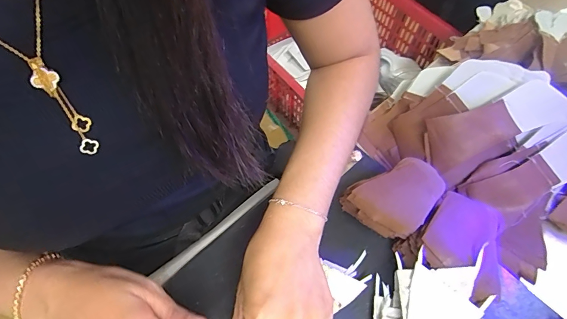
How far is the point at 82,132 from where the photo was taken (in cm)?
19.8

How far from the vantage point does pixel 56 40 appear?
0.173m

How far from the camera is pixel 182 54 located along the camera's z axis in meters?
0.190

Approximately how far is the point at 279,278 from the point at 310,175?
9.2cm

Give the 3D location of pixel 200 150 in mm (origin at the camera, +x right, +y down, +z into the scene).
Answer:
(-55, -6, 232)

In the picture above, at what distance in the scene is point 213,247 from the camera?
0.368 meters

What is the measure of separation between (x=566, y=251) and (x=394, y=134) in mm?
237

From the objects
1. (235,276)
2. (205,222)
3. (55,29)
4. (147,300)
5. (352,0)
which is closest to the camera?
(55,29)

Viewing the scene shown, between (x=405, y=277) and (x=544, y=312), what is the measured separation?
0.502 ft

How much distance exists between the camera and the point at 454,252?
0.314 m

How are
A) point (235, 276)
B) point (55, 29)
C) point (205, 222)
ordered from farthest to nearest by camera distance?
point (205, 222), point (235, 276), point (55, 29)

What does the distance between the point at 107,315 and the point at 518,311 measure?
0.368 metres

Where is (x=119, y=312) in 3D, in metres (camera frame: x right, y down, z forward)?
(-0.113, 0.105, 0.241)

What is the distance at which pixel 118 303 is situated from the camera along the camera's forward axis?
24.5cm

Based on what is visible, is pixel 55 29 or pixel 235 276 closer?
pixel 55 29

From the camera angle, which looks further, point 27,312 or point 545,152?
point 545,152

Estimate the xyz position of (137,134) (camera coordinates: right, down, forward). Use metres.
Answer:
(-0.089, -0.015, 0.213)

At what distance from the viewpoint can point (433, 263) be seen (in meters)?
0.312

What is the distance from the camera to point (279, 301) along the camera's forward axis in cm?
26.1

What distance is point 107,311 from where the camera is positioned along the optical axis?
243 mm

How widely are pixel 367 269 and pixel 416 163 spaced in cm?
11.8

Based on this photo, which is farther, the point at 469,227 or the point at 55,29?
the point at 469,227

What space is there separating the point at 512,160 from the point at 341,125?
204 millimetres
